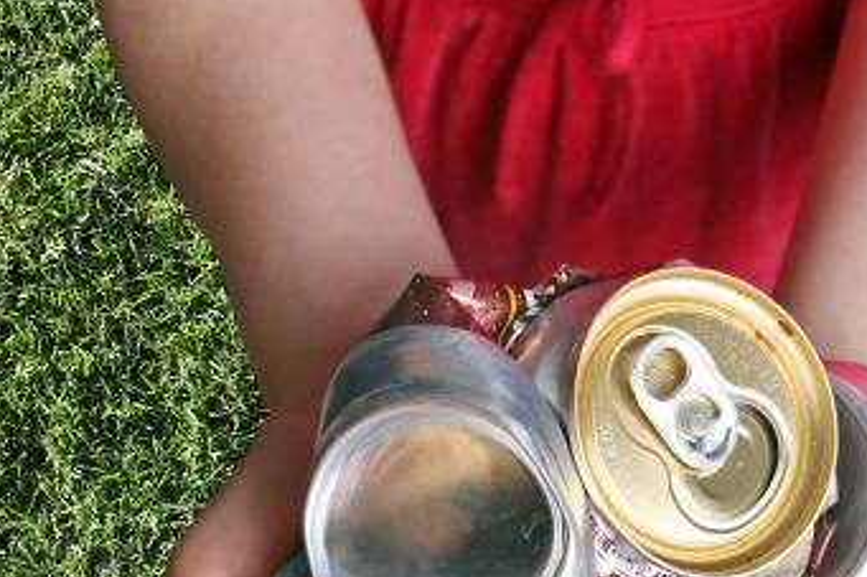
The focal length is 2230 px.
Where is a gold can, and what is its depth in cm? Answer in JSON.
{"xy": [700, 423], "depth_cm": 41.4}
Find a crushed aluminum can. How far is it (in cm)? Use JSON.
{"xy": [451, 552], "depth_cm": 39.8}
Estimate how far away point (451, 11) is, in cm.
52.2
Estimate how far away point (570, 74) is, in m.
0.51
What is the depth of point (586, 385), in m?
0.41
